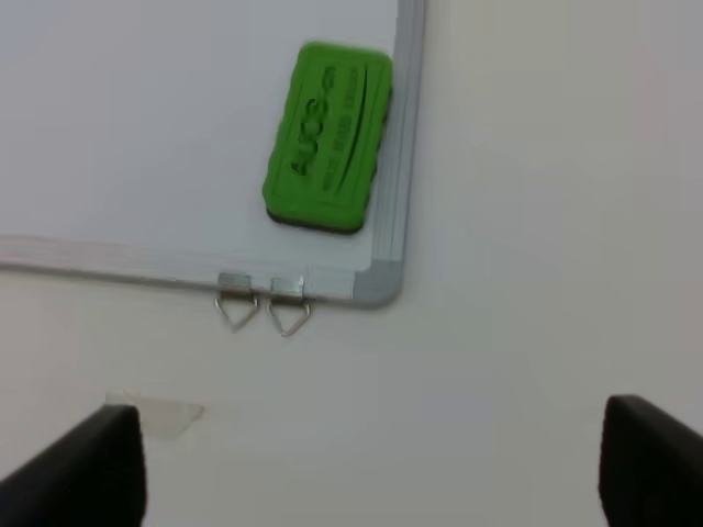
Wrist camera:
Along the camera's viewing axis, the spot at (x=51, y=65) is 42 cm out.
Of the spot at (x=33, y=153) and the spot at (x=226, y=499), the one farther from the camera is the spot at (x=33, y=153).
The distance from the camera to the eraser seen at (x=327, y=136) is 38 cm.
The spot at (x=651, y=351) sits 37 cm from the camera.
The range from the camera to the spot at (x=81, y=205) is 39 cm.
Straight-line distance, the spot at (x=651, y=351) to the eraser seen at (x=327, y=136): 21 cm.
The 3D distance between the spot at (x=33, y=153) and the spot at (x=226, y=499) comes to 23 cm.
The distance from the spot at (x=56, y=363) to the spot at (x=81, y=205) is 9 cm.
